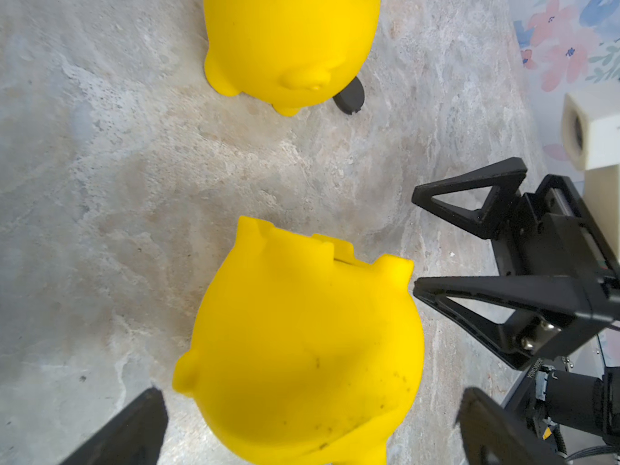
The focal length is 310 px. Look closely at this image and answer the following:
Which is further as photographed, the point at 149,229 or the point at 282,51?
the point at 149,229

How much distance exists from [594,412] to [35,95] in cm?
57.3

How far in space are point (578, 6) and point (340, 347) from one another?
69.9 cm

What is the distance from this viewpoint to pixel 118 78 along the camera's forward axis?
0.553 ft

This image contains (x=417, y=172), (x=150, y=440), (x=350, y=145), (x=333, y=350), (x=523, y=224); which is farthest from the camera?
(x=417, y=172)

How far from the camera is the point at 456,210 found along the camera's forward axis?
254 millimetres

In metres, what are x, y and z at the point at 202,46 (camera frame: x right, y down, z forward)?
(-0.069, -0.113, 0.198)

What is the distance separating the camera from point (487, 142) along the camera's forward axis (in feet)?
1.385

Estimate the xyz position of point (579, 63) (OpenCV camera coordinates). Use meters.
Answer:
(0.464, -0.272, 0.515)

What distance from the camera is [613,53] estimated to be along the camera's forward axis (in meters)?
0.483

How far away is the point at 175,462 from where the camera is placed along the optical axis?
0.167 m

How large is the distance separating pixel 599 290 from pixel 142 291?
0.234m

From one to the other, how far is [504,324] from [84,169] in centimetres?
25.1

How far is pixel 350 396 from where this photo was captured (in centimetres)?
11.0

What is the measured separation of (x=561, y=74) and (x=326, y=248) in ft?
2.183

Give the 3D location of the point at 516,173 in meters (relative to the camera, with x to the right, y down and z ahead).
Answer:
(0.148, -0.040, 0.217)

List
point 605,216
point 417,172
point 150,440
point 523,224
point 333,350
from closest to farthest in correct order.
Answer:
point 150,440 < point 333,350 < point 605,216 < point 523,224 < point 417,172

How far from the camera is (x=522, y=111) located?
1.679 feet

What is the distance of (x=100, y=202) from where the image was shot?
159 millimetres

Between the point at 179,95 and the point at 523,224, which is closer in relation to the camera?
the point at 179,95

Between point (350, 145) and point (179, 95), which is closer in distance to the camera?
point (179, 95)

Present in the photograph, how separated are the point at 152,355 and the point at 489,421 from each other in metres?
0.156

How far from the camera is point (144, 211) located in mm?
170
